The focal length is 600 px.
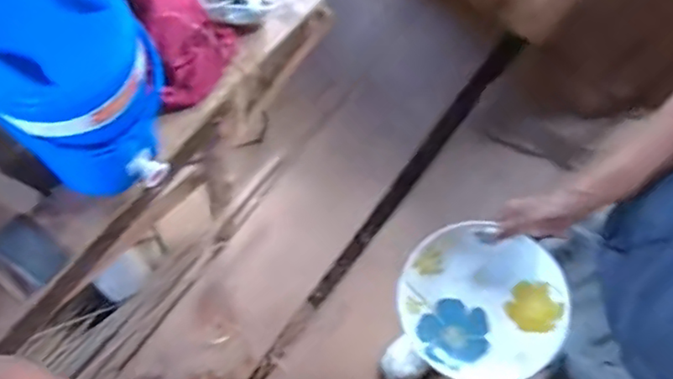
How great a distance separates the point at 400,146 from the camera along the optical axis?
1593 mm

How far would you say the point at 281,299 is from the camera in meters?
1.45

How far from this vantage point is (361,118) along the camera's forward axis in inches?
62.85

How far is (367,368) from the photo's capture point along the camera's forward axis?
4.400 feet

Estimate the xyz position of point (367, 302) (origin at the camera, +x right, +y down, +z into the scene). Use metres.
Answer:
(0.070, 0.266, 1.404)

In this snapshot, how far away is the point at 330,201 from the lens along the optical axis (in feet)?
5.13

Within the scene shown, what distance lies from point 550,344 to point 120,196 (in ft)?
1.96

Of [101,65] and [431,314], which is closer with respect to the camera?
[101,65]

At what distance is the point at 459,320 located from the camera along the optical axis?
78.8 cm

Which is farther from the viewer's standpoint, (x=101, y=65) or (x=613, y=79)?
(x=613, y=79)

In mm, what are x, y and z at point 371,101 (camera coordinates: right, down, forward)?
(90, -235, 1611)

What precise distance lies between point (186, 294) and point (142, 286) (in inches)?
5.92

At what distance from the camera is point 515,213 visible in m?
0.78

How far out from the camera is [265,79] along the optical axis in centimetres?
100.8

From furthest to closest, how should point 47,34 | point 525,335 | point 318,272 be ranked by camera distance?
point 318,272 > point 525,335 > point 47,34

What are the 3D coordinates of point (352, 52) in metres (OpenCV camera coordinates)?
(0.045, -0.402, 1.774)

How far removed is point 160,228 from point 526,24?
116.0 cm

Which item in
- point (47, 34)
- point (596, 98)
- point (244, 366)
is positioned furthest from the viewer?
point (596, 98)

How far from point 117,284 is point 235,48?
634 millimetres

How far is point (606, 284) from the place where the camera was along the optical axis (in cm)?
77.2

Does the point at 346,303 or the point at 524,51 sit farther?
the point at 524,51

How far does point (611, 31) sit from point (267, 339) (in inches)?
46.90

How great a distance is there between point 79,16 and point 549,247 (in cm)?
67.0
